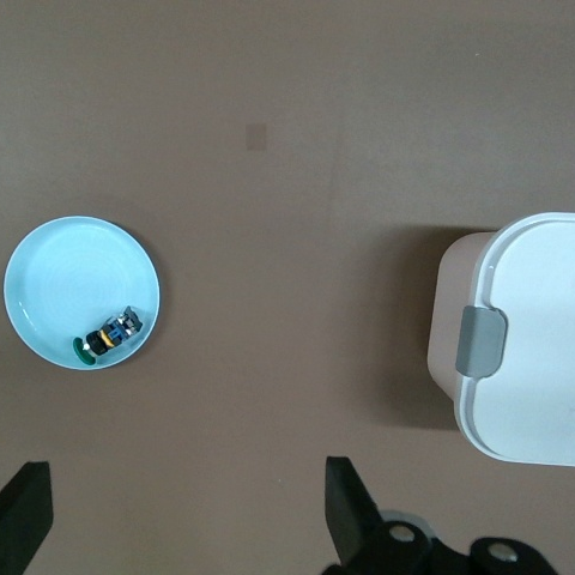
Operator: I'd like to know the width of the blue plate.
Robot: roughly 187 mm
Operator: Need depth of the blue plate from the camera.
Robot: It's 562 mm away.
